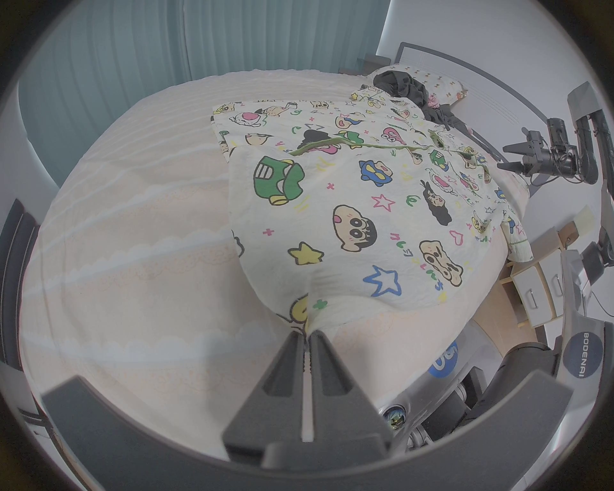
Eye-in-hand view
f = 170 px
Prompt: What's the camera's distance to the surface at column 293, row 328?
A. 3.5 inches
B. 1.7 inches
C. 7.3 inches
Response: A

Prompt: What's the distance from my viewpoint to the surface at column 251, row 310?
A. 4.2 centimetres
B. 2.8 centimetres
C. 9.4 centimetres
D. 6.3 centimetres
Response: C

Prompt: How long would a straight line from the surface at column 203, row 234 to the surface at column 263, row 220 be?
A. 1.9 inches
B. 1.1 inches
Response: A

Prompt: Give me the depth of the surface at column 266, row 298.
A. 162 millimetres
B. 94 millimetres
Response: B

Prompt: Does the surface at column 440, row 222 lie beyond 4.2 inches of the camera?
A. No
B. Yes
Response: B

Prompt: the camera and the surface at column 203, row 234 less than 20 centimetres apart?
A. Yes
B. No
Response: A

